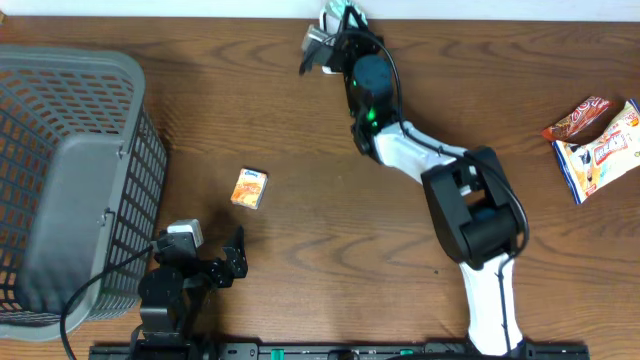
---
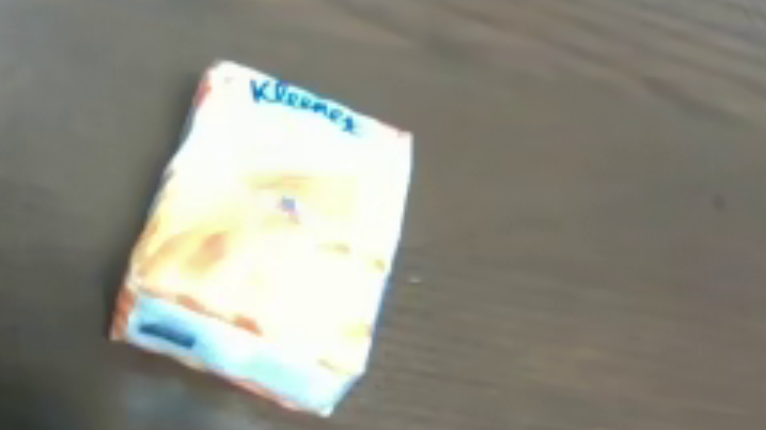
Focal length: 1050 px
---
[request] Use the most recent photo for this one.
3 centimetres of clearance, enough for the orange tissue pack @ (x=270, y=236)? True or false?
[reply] False.
